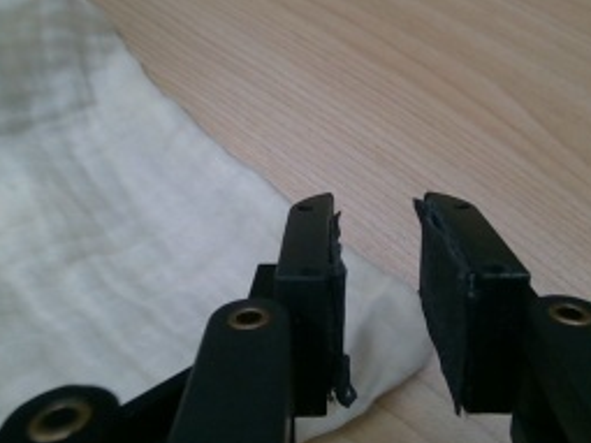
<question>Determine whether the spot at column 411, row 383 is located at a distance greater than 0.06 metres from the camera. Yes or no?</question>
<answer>Yes</answer>
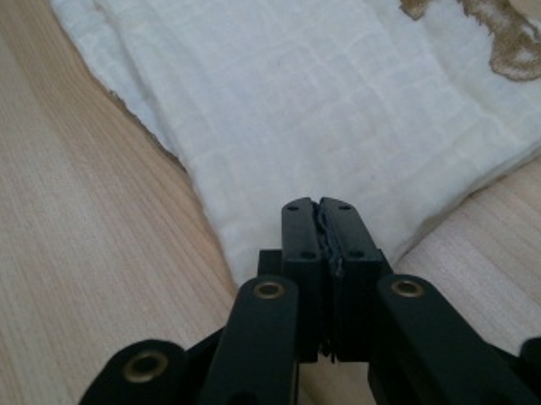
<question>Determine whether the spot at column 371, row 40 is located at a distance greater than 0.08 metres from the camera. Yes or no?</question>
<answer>Yes</answer>
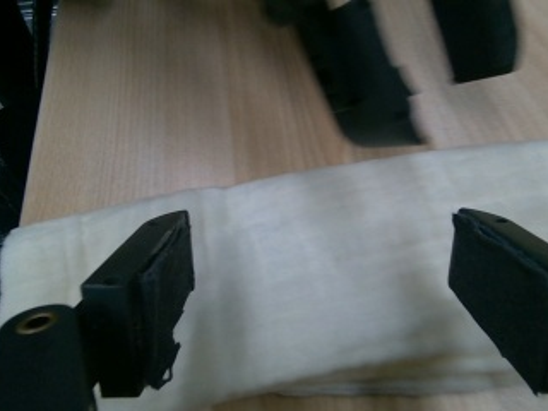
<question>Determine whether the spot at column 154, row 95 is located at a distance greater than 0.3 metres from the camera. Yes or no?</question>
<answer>No</answer>
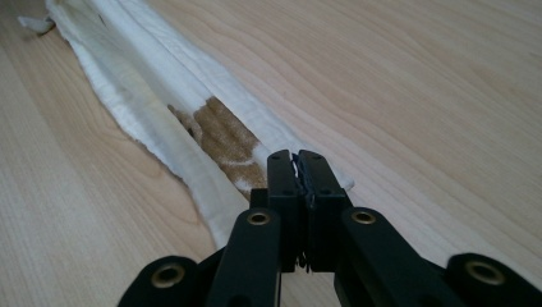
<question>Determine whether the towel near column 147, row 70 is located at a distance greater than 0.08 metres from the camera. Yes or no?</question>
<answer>Yes</answer>
